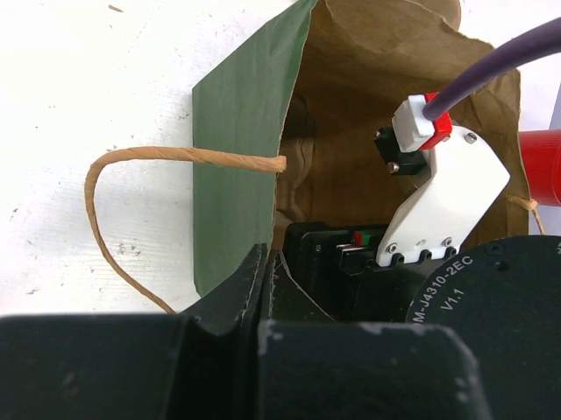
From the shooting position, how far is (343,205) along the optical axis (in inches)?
13.57

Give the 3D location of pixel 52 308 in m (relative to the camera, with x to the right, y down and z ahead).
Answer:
(-0.223, 0.093, 0.335)

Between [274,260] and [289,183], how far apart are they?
264 millimetres

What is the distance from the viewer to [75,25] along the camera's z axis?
31.0cm

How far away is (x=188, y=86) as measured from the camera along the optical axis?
35.7cm

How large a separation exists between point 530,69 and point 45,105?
0.70 meters

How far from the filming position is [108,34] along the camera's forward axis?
32.1 centimetres

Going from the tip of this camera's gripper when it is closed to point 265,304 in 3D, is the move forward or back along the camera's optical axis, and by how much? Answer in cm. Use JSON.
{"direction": "back", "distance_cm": 6.5}

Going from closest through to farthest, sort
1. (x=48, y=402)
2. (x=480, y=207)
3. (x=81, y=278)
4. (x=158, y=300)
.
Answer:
(x=48, y=402) < (x=480, y=207) < (x=81, y=278) < (x=158, y=300)

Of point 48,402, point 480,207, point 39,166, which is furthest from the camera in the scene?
point 39,166

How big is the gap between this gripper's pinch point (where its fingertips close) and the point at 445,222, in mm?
84

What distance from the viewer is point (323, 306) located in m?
0.17

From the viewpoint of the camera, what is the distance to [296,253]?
0.17 m

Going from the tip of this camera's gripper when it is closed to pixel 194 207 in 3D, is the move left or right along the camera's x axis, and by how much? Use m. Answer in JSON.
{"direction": "left", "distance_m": 0.083}

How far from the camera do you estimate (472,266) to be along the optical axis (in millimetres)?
126

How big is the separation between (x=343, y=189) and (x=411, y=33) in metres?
0.18

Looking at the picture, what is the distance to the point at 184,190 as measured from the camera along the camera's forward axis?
1.218 ft

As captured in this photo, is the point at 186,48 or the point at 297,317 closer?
the point at 297,317

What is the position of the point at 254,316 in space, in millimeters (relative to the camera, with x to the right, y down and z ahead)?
(-5, 23, 77)

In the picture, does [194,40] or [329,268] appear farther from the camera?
[194,40]

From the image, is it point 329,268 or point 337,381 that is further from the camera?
point 329,268

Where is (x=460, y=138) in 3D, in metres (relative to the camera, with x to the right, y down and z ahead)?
(0.083, -0.034, 0.156)

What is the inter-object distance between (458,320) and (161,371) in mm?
124

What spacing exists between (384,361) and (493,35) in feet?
2.16

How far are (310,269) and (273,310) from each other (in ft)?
0.29

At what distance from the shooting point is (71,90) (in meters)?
0.32

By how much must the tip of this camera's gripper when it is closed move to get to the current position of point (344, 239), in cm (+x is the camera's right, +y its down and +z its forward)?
(3.8, -0.5, 2.2)
